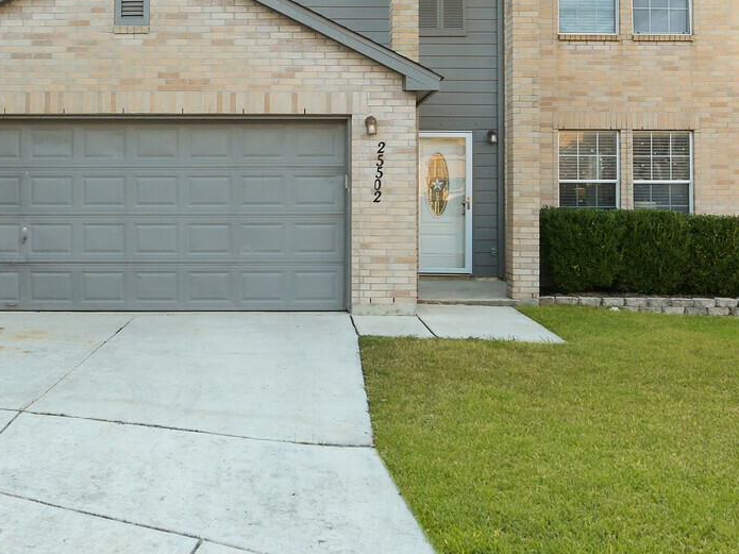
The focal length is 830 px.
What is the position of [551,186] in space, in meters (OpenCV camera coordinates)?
(2.80, -1.46, 13.12)

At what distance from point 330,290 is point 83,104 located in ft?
12.1

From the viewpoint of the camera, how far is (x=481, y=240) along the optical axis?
42.2ft

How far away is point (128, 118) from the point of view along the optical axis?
957cm

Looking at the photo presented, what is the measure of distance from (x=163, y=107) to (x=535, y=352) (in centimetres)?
496

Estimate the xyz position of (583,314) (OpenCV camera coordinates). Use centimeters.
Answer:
(264, 41, 1083)

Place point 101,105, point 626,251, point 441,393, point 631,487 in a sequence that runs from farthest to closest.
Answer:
point 626,251 → point 101,105 → point 441,393 → point 631,487

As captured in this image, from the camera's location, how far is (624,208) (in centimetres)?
1292

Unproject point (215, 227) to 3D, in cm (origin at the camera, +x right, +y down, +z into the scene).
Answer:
(-186, -62, 986)

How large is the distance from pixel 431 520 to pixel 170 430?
6.71 ft

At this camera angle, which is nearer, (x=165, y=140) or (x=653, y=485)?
(x=653, y=485)

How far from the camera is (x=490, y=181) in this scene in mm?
12830

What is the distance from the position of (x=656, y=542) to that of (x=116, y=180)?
7.39 m

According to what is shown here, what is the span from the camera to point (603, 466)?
5219 mm

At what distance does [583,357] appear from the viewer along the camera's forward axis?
827 cm

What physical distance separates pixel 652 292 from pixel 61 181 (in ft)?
26.1

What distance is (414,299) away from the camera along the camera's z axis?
10076mm

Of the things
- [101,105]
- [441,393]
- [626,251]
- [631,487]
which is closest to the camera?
[631,487]

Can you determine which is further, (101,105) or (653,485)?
(101,105)

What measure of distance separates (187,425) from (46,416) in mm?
1003

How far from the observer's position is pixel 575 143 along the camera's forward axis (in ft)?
43.5

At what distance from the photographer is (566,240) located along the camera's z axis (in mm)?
11618
